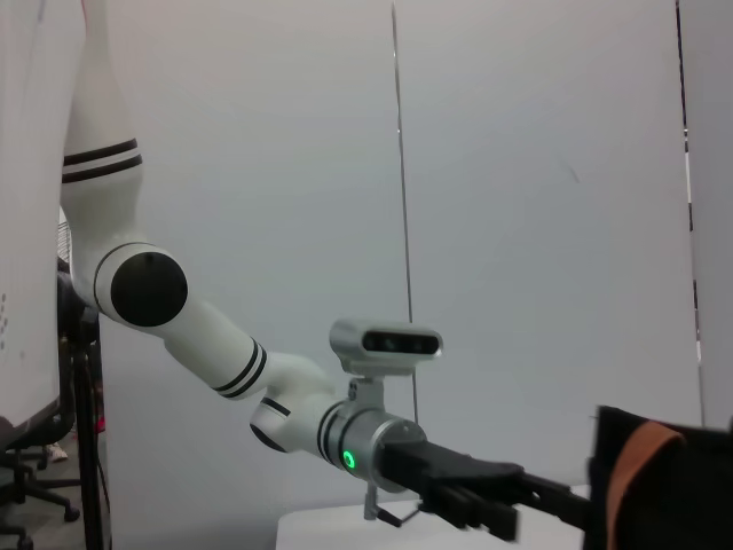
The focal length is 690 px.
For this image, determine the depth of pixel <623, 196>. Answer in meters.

0.966 m from the camera.

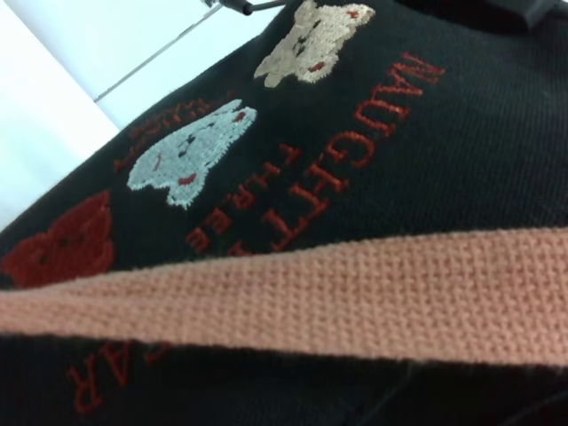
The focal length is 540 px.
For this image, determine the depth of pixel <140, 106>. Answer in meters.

0.716 m from the camera.

